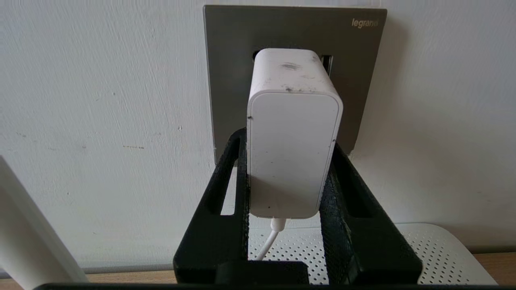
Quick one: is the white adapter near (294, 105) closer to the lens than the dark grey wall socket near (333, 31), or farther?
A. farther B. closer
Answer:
B.
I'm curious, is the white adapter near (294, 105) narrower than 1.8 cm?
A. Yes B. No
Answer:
B.
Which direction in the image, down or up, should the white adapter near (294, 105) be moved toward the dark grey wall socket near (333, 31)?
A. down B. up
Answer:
B.
